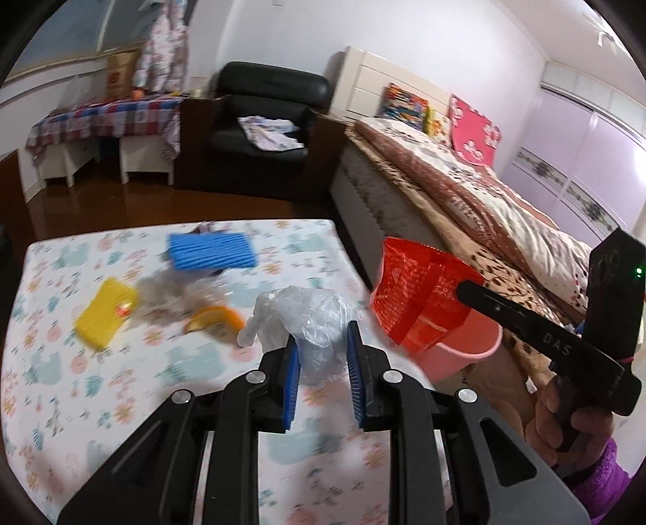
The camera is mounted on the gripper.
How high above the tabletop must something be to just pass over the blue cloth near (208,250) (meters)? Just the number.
0.069
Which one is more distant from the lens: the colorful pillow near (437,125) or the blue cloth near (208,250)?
colorful pillow
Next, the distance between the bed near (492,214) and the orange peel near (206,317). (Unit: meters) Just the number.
0.695
